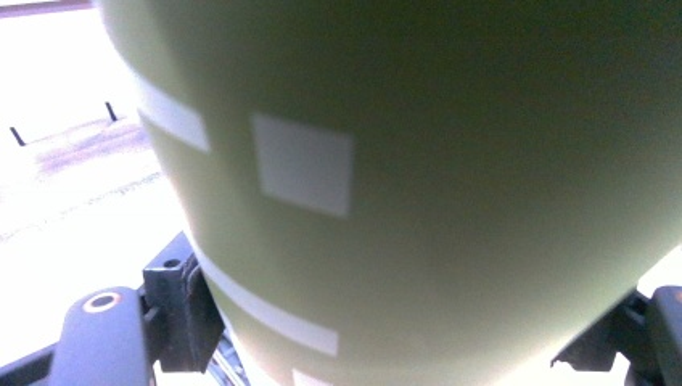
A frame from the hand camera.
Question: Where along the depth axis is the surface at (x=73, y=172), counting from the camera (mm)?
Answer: 1566

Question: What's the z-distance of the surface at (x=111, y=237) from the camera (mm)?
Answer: 348

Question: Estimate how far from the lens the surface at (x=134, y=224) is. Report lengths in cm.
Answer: 36.5

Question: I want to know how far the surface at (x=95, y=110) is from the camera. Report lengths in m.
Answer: 2.001

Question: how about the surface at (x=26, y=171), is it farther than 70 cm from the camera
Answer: yes

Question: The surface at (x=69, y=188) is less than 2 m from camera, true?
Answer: yes

